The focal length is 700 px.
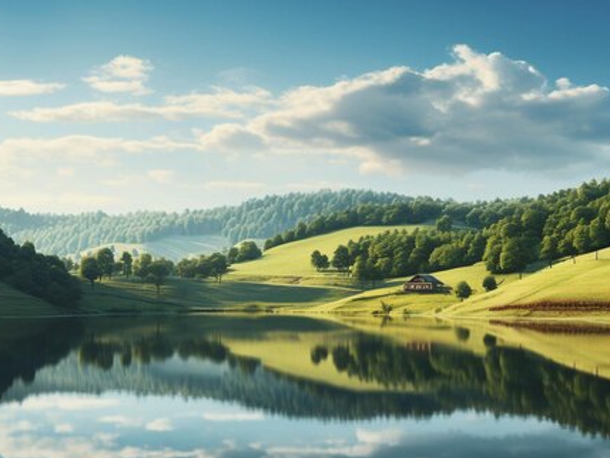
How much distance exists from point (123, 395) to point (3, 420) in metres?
9.49

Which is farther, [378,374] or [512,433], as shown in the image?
[378,374]

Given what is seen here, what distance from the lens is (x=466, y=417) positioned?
110 ft

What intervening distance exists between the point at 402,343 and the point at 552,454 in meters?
51.5

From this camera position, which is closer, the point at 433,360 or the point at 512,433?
the point at 512,433

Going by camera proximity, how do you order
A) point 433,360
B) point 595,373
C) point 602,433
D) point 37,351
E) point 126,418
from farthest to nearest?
point 37,351 → point 433,360 → point 595,373 → point 126,418 → point 602,433

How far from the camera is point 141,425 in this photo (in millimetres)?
33898

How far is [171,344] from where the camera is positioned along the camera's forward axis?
8093cm

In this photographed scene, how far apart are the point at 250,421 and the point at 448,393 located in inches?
498

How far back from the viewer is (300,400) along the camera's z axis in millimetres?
40296

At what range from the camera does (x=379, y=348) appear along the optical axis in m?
70.0

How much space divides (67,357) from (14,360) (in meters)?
4.61

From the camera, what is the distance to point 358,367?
2150 inches

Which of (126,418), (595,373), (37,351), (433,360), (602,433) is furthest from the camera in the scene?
(37,351)

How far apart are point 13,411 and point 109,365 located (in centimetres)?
2112

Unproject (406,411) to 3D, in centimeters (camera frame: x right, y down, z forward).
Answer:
(518, 928, 3542)

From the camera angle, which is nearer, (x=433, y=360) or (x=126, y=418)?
(x=126, y=418)

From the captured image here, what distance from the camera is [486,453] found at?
26428 mm

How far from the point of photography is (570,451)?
26007 mm

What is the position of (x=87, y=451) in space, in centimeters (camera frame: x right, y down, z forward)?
(-854, 880, 2852)

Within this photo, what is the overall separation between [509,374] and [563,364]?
6.98 metres

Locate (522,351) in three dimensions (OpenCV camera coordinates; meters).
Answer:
(19.74, 11.17, 62.64)

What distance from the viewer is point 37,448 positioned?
29046 millimetres
